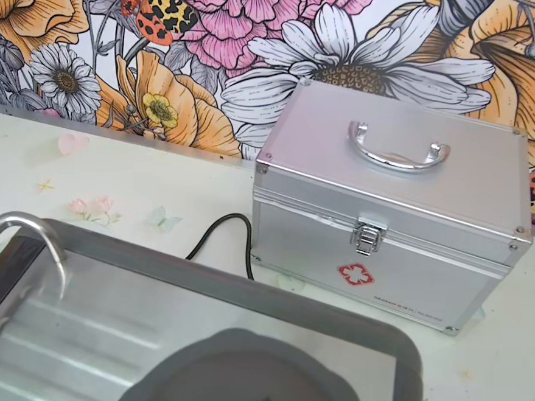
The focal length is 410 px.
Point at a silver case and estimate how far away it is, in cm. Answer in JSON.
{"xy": [450, 212], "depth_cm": 37.5}
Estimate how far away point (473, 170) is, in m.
0.408
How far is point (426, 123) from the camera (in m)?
0.449
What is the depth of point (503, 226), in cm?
36.6
